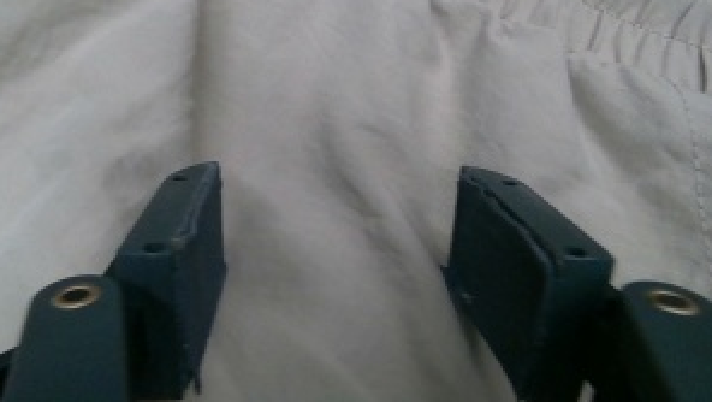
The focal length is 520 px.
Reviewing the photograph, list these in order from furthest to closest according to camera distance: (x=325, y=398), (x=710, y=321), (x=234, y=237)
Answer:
(x=234, y=237) → (x=325, y=398) → (x=710, y=321)

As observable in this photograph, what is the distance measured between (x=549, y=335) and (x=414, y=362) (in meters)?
0.037

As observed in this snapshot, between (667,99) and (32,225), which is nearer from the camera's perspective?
(32,225)

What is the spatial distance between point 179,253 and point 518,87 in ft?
0.447

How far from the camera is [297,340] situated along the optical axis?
0.354 ft

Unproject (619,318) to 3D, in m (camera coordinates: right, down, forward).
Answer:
(0.034, 0.015, 0.072)

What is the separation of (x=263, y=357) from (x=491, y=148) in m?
0.094

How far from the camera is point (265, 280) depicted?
11.7cm

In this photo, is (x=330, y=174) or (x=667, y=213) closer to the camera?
(x=330, y=174)

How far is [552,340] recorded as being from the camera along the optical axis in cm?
7.9

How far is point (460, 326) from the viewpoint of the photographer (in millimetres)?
113

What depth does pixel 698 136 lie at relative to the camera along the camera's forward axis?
178 millimetres

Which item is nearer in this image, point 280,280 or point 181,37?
point 280,280

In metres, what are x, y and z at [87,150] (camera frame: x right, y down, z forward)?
(-0.064, -0.012, 0.118)

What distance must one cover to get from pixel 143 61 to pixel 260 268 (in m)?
0.073

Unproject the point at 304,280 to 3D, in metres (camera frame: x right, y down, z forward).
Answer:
(-0.012, 0.018, 0.117)

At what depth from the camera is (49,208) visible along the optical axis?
10.5 centimetres

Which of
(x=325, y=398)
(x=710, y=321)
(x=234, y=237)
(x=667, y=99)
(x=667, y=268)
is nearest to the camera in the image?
(x=710, y=321)

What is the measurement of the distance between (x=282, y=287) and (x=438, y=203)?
0.160ft

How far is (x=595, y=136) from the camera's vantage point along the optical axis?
0.178m

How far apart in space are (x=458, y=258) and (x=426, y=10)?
111 millimetres

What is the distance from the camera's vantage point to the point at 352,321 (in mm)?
113

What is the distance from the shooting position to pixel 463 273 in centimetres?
10.6
